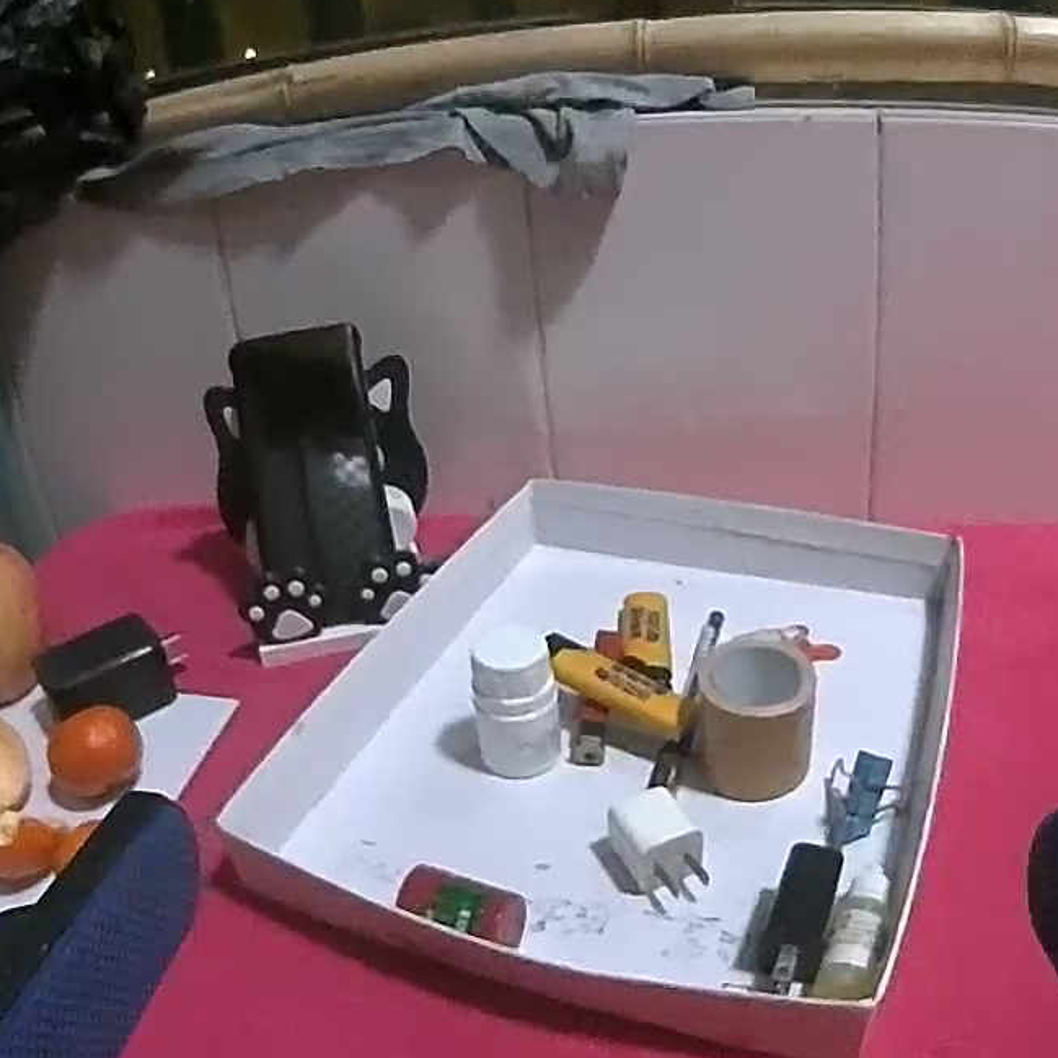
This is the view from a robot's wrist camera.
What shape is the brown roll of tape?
It is a hollow cylinder with a round opening.
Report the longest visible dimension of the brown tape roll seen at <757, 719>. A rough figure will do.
Approx. 7cm.
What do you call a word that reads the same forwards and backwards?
A palindrome
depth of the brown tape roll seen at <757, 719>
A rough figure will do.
Approx. 38cm.
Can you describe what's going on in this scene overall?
A shallow white box full of small household items sits on a bright pink surface, with a dark phone-like object on a black paw-decorated stand behind it. Some orange, round produce and a black charger lie off to the left. Behind everything is a pale panelled wall with a grey cloth draped over the top beneath a bamboo pole.
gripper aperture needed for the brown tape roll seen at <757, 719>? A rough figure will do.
Approx. 5cm.
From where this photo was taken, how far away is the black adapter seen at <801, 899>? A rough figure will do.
Approx. 32cm.
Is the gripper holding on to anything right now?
No, nothing
